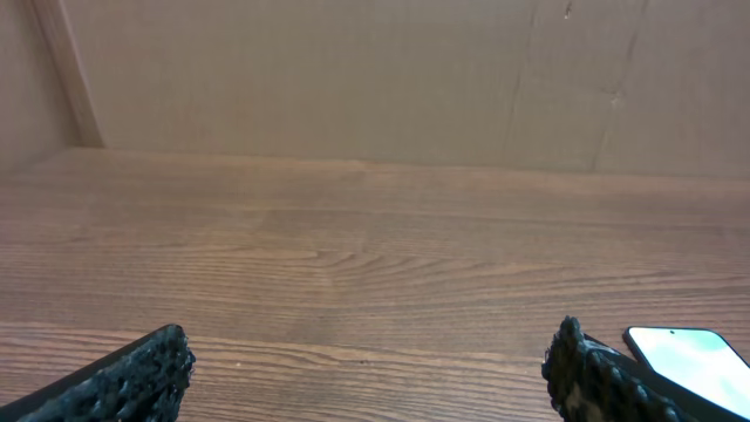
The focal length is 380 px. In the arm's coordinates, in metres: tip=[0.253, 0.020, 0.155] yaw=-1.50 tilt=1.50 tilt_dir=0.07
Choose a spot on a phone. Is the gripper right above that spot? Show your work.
Phone: at (691, 356)
Spot straight below the gripper: below the image
Gap right in the image ≈ 0.252 m
Gap up in the image ≈ 0.131 m
Image right, in the arm's axes = (cos(yaw), sin(yaw)) = (cos(-1.50), sin(-1.50)) = (0.071, -0.997)
Image up, in the arm's axes = (-sin(yaw), cos(yaw)) = (0.997, 0.071)
Move = gap right × image right + gap up × image up = 0.252 × (0.071, -0.997) + 0.131 × (0.997, 0.071) = (0.148, -0.242) m
New position = tip + move = (0.253, 0.020) + (0.148, -0.242) = (0.401, -0.222) m
Length of the move = √(0.148² + (-0.242)²) = 0.284 m
Lined up (within 0.02 m)? 0.284 ≥ 0.02, so no
